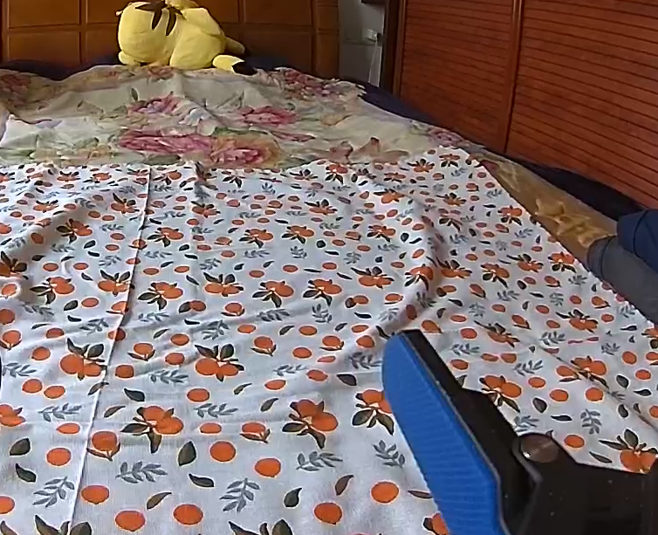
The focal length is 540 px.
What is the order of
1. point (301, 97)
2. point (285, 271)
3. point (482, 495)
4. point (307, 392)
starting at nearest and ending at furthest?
1. point (482, 495)
2. point (307, 392)
3. point (285, 271)
4. point (301, 97)

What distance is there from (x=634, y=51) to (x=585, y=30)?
152 millimetres

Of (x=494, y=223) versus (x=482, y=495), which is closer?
(x=482, y=495)

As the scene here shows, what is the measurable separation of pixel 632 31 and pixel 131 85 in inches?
53.97

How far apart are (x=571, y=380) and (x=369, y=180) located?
57.4cm

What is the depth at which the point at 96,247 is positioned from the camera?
2.211ft

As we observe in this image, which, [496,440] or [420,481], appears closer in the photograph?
[496,440]

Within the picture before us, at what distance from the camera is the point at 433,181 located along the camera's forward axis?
3.283ft

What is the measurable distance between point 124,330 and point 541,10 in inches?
45.26

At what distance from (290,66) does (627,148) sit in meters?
1.309

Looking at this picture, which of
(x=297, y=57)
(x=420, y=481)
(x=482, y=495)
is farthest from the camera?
(x=297, y=57)

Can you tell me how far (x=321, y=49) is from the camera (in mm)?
2090

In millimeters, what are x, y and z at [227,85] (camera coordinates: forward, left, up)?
(1571, 301, 557)

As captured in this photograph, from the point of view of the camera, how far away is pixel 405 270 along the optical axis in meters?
0.726

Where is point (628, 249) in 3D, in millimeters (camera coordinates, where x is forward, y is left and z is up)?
(659, -418, 11)

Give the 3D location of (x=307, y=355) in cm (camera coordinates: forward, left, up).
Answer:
(54.1, 1.9, -8.9)

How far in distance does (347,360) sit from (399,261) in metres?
0.258

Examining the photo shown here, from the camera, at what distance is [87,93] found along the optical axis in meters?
1.421

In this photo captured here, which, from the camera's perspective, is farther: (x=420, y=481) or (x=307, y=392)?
(x=307, y=392)

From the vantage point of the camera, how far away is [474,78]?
4.750 ft

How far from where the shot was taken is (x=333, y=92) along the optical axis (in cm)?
172.5

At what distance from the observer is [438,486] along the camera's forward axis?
10.1cm

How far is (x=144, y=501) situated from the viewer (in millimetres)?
340
